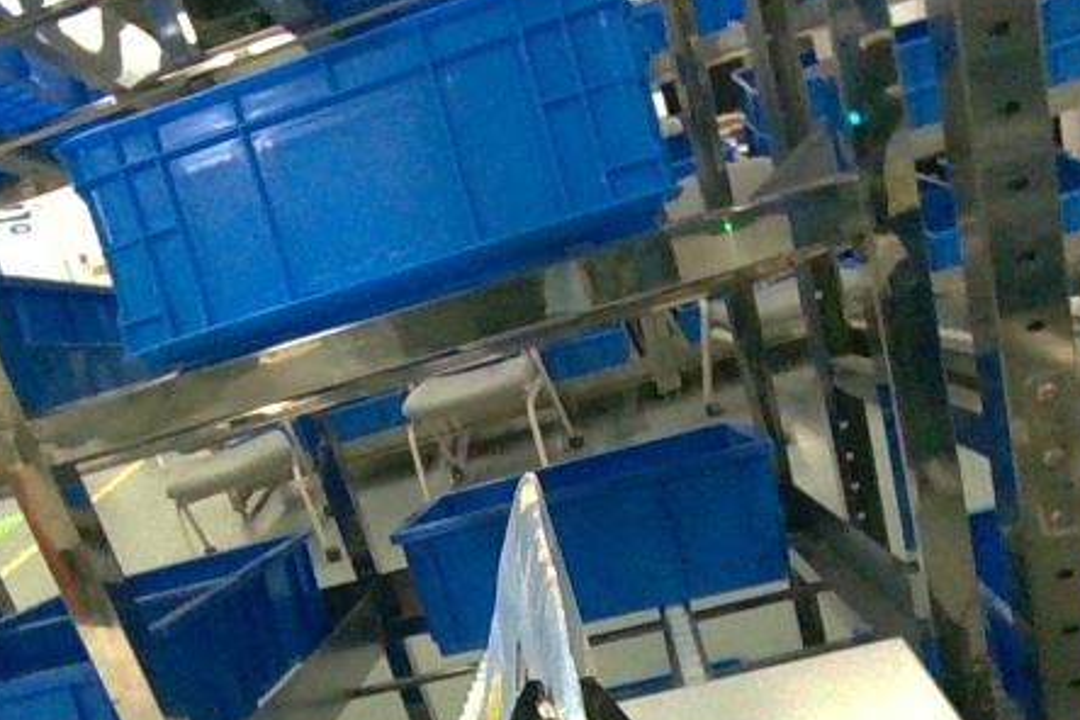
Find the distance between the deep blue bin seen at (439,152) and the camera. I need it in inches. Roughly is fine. 26 in.
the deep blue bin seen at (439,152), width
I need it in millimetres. 177 mm.
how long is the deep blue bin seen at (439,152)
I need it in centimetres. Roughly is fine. 39 cm.
